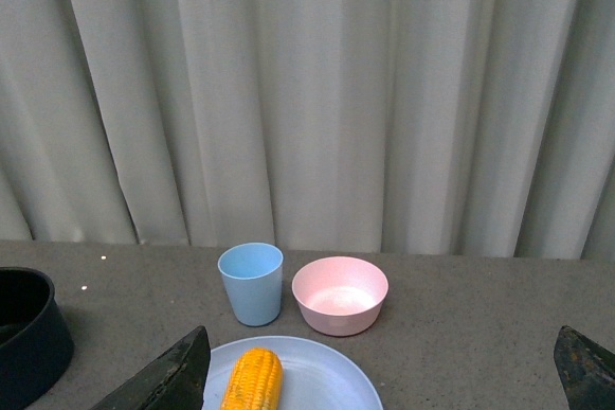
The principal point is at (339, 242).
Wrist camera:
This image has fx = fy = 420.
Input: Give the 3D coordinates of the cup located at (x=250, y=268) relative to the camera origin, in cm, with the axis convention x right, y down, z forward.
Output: [-11.6, 3.4, 54.9]
